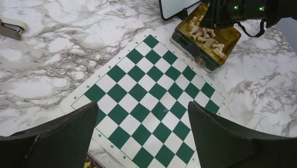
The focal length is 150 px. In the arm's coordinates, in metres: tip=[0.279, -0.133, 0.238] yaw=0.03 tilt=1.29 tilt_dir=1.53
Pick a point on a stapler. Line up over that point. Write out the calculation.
Stapler: at (12, 26)
Going straight down, the gripper lands at: (123, 131)
Error right in the image ≈ -0.270 m
Error up in the image ≈ 0.223 m
Image right, in the arm's axes = (cos(yaw), sin(yaw)) = (cos(0.03), sin(0.03)) = (1.000, 0.030)
Image up, in the arm's axes = (-sin(yaw), cos(yaw)) = (-0.030, 1.000)
Move = error right × image right + error up × image up = -0.270 × (1.000, 0.030) + 0.223 × (-0.030, 1.000) = (-0.277, 0.215) m
New position = tip + move = (0.279, -0.133) + (-0.277, 0.215) = (0.002, 0.082) m
Length of the move = √((-0.277)² + 0.215²) = 0.351 m
Lined up to begin with (within 0.02 m)? 0.351 ≥ 0.02, so no
